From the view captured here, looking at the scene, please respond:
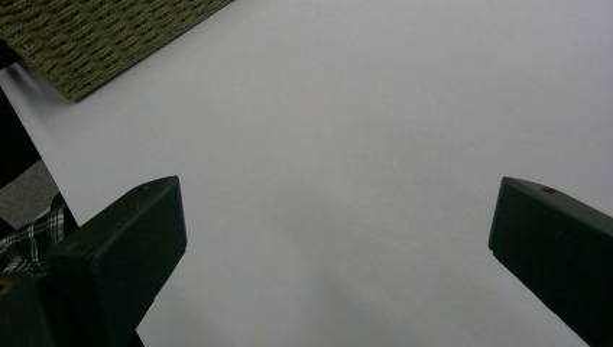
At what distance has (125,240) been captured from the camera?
64 millimetres

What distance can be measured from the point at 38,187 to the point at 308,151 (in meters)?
1.277

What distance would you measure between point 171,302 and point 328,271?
106 mm

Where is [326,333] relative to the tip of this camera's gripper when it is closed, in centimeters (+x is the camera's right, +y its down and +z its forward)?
(0.3, 8.4, 6.5)

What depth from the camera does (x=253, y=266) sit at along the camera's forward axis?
209 millimetres

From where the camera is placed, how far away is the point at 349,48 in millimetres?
318

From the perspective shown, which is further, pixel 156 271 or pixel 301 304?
pixel 301 304

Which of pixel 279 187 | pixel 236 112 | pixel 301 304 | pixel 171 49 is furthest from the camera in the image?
pixel 171 49

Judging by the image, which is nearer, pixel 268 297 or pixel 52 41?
pixel 268 297

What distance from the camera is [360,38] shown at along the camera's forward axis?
323 millimetres

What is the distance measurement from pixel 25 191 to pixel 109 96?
1085mm

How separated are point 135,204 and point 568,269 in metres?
0.100

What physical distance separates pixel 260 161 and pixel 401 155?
111 millimetres

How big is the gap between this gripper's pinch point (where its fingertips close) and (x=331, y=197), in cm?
11.5

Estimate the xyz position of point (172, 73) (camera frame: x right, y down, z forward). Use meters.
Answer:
(-0.151, -0.114, 0.356)

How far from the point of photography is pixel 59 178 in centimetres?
29.5

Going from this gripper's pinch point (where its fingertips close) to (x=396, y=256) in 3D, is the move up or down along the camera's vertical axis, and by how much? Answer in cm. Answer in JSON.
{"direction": "down", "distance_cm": 4.5}

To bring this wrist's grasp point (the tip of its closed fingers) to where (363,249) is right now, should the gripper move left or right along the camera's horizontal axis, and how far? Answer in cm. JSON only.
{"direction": "right", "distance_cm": 2.8}

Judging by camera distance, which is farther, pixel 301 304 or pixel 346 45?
pixel 346 45

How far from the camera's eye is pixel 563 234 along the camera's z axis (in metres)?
0.071

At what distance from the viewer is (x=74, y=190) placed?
0.927ft

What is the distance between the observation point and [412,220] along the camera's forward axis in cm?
20.5

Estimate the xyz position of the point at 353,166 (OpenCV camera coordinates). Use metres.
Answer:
(0.036, -0.005, 0.237)

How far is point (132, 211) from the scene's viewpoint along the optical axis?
69mm

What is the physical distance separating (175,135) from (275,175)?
117 mm

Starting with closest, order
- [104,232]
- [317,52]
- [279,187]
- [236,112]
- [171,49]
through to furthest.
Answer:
[104,232] → [279,187] → [236,112] → [317,52] → [171,49]

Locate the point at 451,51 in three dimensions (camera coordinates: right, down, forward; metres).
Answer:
(0.134, -0.112, 0.287)
